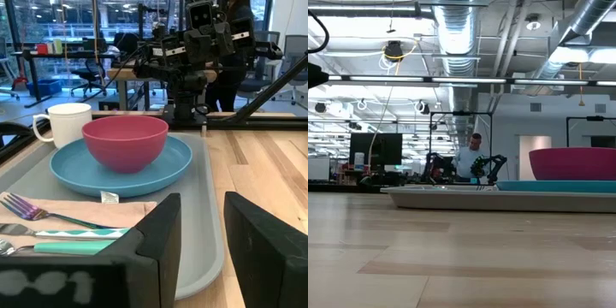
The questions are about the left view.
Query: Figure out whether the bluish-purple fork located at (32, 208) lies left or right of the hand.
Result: left
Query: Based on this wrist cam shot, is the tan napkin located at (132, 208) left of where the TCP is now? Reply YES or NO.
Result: YES
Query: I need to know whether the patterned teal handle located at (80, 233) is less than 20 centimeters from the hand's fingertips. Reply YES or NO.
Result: NO
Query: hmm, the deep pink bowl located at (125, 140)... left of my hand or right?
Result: left
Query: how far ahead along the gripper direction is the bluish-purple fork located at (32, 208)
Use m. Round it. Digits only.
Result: 0.24
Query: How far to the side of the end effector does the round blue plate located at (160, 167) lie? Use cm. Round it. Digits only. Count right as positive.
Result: -5
